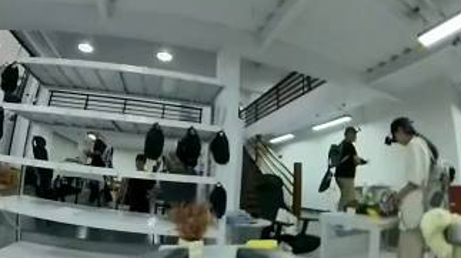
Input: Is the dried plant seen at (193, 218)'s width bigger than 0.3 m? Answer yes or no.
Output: no
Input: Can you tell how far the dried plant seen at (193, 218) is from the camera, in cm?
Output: ~86.2 cm
